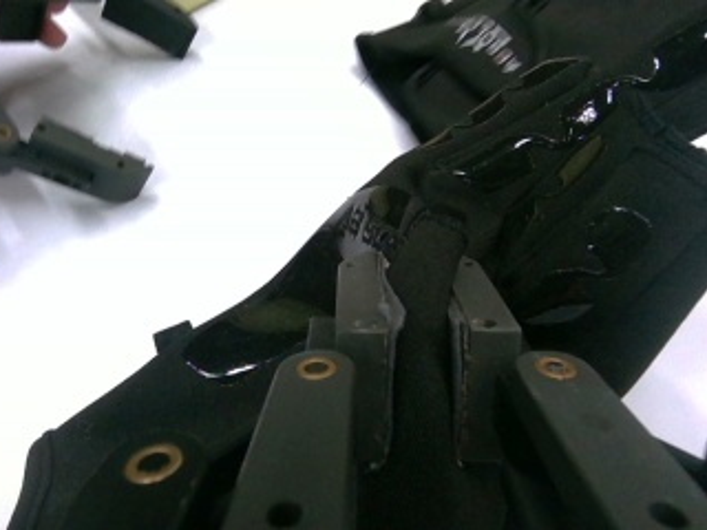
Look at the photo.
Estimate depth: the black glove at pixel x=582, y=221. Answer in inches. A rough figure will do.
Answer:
approx. 4in
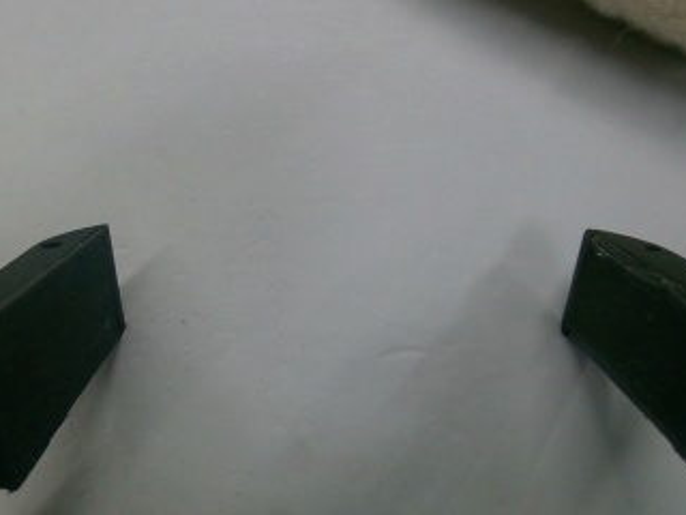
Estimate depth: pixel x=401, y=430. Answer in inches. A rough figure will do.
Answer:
approx. 4in
